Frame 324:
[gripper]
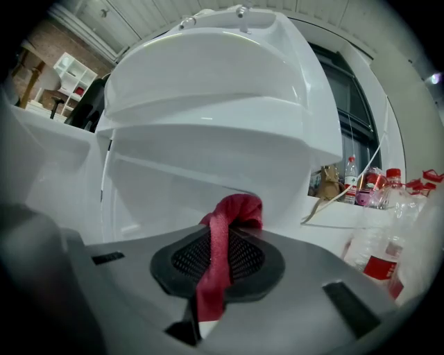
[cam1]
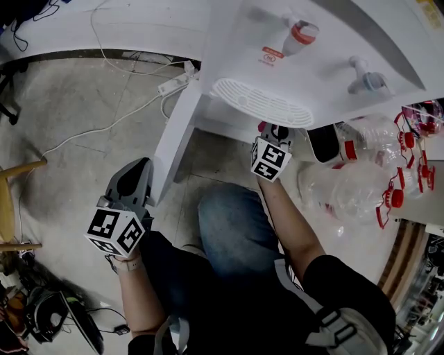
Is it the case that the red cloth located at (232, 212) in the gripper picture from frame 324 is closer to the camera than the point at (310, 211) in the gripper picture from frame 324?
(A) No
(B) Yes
B
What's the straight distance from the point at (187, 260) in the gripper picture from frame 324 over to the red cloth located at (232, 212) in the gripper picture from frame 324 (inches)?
2 inches.
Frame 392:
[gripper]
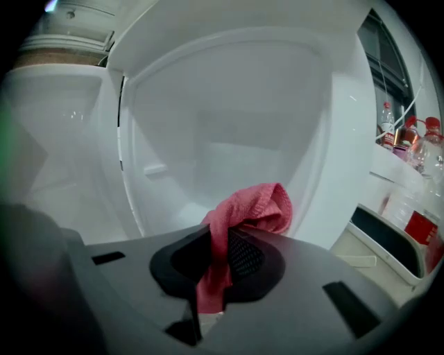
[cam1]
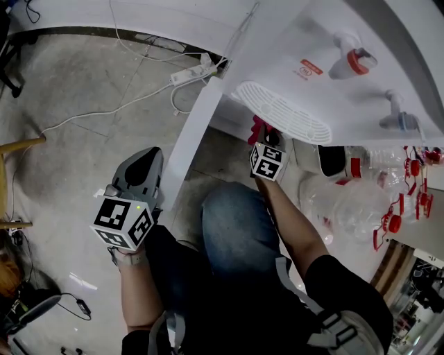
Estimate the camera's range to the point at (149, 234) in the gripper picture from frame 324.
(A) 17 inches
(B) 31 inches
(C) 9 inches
C
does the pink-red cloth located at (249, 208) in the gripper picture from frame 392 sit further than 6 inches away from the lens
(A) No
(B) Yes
A
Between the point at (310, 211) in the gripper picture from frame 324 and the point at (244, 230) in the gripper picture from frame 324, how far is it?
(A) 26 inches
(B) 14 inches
B
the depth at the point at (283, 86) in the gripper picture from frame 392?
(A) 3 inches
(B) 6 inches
B
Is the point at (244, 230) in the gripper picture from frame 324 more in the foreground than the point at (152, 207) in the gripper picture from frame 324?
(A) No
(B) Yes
B
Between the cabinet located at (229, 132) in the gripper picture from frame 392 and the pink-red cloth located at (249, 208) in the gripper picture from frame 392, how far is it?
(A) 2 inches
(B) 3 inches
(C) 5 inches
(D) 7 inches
D
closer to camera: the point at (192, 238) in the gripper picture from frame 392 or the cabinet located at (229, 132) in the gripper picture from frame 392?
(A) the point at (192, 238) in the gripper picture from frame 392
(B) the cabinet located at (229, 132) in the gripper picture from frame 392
A
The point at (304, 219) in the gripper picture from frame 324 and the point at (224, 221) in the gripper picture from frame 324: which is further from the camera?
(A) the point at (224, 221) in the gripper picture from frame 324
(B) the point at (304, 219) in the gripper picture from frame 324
B
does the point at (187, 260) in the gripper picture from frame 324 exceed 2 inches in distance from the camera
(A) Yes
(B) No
A
